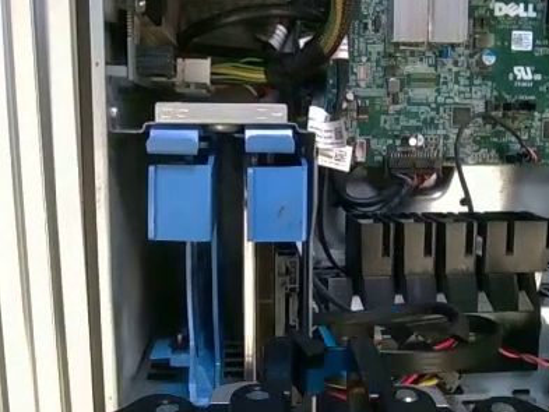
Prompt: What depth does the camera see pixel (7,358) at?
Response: about 36.4 centimeters

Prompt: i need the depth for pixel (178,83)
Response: about 23.2 centimeters

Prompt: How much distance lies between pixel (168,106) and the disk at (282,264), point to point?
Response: about 6.9 centimeters

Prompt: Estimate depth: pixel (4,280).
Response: about 35.4 centimeters

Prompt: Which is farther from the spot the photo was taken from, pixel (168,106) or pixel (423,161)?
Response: pixel (423,161)

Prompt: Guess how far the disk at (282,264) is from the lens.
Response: about 20.1 centimeters

